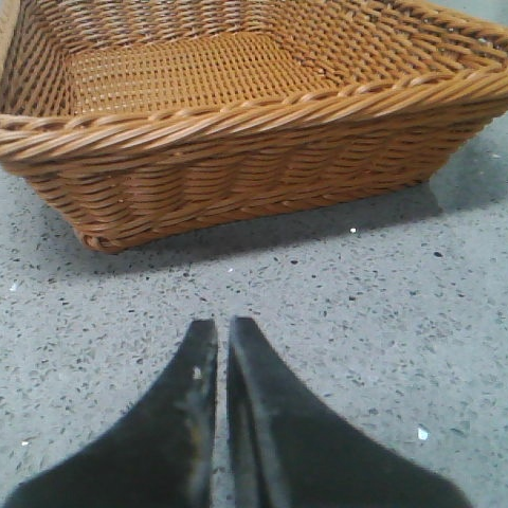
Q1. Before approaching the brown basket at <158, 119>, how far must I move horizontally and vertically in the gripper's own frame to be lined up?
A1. left by 0.019 m / up by 0.046 m

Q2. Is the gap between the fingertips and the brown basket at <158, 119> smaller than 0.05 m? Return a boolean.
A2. false

